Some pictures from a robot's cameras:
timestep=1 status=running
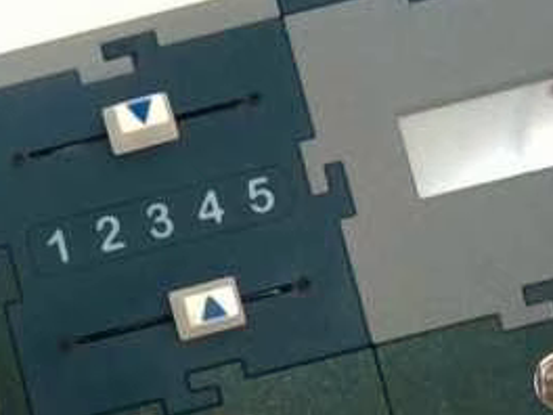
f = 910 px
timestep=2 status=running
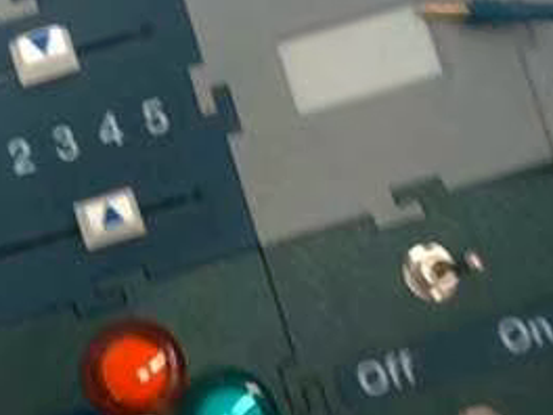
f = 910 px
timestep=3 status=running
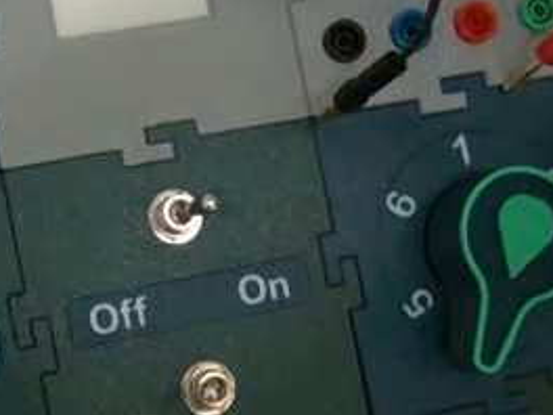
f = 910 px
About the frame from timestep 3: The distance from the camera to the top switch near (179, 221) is 27.7 centimeters.
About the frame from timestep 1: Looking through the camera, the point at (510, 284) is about 27.9 centimeters away.
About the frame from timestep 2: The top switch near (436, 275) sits 30.4 centimeters from the camera.
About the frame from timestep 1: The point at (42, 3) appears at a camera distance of 35.6 centimeters.
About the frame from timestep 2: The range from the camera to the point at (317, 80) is 30.8 centimeters.
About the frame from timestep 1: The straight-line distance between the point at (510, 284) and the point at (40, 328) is 13.5 centimeters.
